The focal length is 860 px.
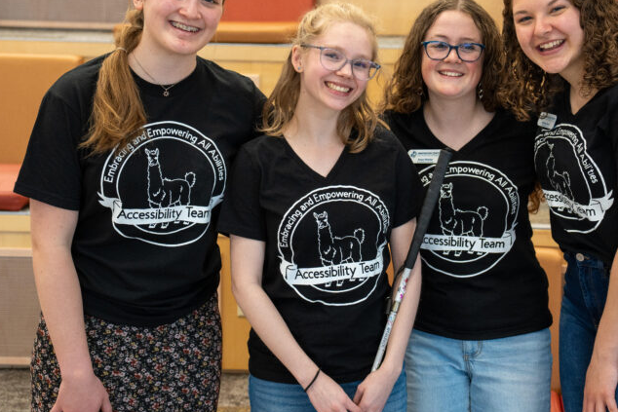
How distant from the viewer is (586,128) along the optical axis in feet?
4.58

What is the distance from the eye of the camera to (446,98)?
1.54 meters

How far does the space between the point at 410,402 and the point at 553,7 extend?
2.44 ft

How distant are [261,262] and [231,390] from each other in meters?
1.12

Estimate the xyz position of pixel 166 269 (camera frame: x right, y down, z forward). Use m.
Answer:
(-0.24, 0.10, 1.43)

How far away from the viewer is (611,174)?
1380mm

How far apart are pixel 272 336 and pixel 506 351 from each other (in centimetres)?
42

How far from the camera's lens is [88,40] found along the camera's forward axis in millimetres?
3003

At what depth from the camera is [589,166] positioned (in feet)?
4.56

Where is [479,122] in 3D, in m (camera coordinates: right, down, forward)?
(0.31, -0.15, 1.54)

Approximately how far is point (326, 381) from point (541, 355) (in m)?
0.41

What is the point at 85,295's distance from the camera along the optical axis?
1.45 m

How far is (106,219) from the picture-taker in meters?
1.41

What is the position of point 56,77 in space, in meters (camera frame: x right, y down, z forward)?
(-0.79, -0.40, 2.70)

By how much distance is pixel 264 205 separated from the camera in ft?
4.63

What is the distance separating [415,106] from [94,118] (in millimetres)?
583

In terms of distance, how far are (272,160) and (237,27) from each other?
1.52m

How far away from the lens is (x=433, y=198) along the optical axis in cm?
148
